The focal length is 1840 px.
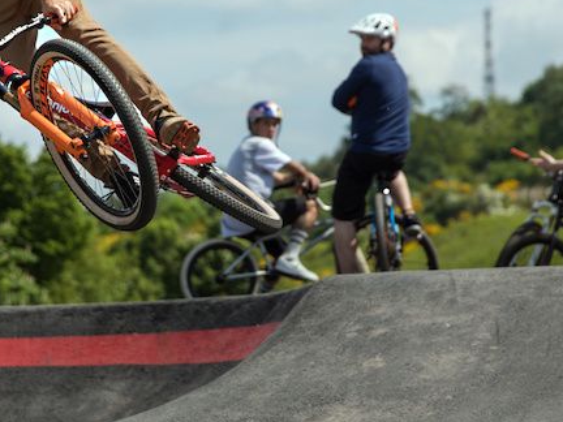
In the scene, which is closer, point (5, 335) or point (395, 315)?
point (395, 315)

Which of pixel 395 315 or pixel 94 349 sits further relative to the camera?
pixel 94 349

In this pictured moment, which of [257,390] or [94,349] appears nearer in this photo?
[257,390]

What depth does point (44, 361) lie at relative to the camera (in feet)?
49.7

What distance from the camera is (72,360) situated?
49.3 feet

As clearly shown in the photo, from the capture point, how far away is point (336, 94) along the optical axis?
50.6ft

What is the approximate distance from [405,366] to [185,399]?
1795 millimetres

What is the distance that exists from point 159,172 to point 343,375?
2.08 metres

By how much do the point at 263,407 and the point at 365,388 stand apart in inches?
25.7

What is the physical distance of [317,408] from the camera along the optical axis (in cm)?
1097

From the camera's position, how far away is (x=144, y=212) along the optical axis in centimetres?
986

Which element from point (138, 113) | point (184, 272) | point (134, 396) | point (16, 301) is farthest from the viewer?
point (16, 301)

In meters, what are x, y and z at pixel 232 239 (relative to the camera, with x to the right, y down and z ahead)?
(-0.48, 0.27, 18.01)

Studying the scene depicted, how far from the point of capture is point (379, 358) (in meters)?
11.6

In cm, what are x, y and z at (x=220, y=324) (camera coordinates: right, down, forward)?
(-48, 91, 1471)

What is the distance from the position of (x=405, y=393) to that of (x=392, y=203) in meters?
5.47

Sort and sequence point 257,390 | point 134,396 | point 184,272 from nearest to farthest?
point 257,390 < point 134,396 < point 184,272

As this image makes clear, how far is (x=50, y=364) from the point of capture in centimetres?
1511

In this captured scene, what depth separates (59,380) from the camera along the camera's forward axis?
588 inches

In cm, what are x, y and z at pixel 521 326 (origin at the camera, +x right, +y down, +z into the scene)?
(147, 71, 1141)

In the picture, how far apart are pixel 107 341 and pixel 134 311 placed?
1.10 feet

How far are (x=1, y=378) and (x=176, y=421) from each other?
13.2 ft

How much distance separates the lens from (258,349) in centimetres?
1301
